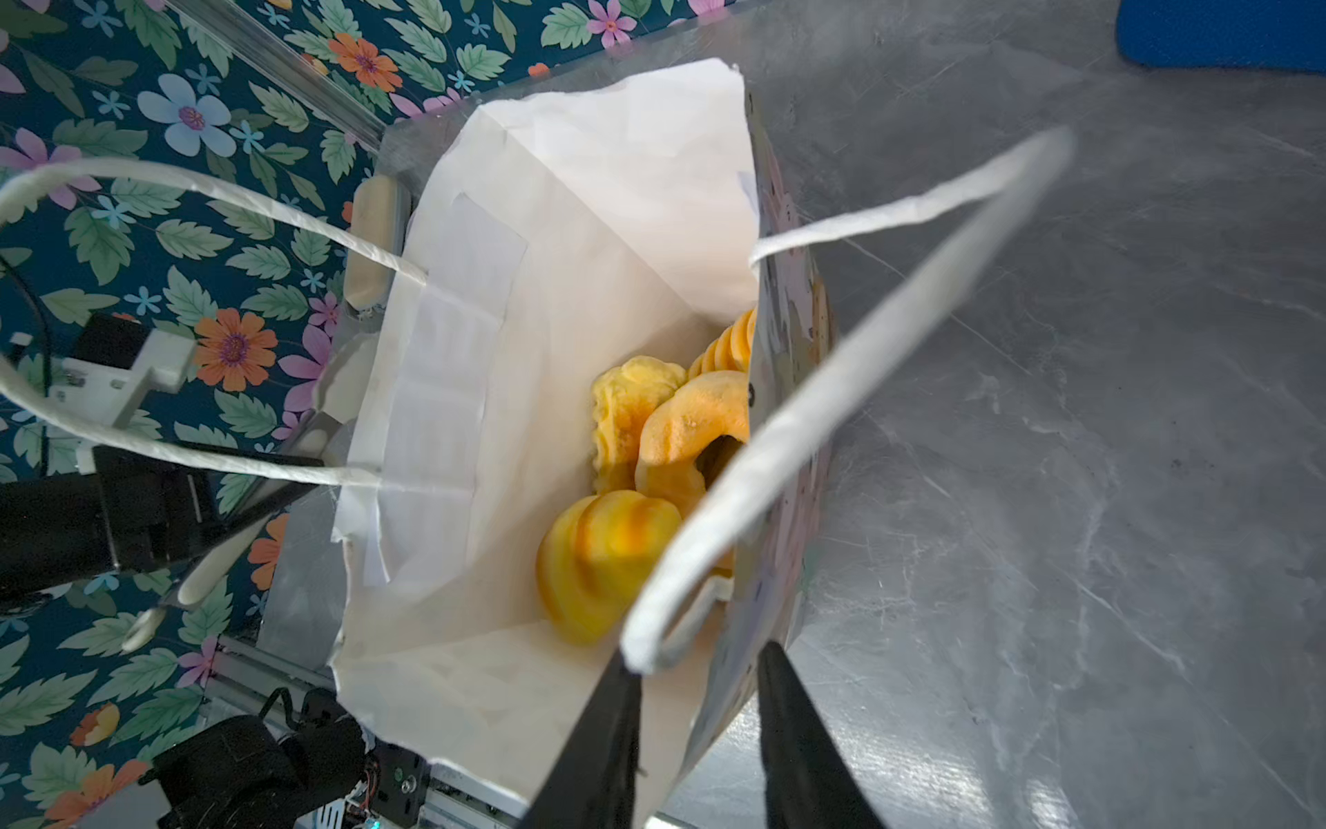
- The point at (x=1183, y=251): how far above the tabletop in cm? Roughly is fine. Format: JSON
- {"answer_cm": 0}
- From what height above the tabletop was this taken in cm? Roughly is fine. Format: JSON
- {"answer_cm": 37}
